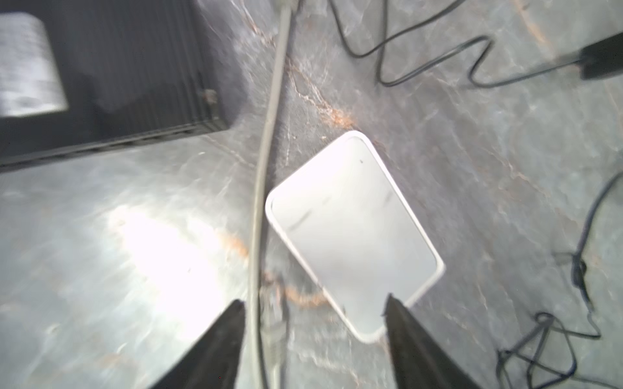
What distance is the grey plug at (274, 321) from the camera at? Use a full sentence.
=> Seen from the camera, the grey plug at (274, 321) lies at a depth of 14.1 cm.
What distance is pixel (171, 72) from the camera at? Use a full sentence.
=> Seen from the camera, pixel (171, 72) lies at a depth of 9.8 cm.
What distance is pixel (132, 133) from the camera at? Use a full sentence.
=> Seen from the camera, pixel (132, 133) lies at a depth of 9.7 cm.
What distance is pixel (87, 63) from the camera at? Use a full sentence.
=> Seen from the camera, pixel (87, 63) lies at a depth of 9.2 cm.
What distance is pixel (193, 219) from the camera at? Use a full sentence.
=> Seen from the camera, pixel (193, 219) lies at a depth of 12.8 cm.
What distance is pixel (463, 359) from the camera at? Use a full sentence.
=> Seen from the camera, pixel (463, 359) lies at a depth of 17.5 cm.
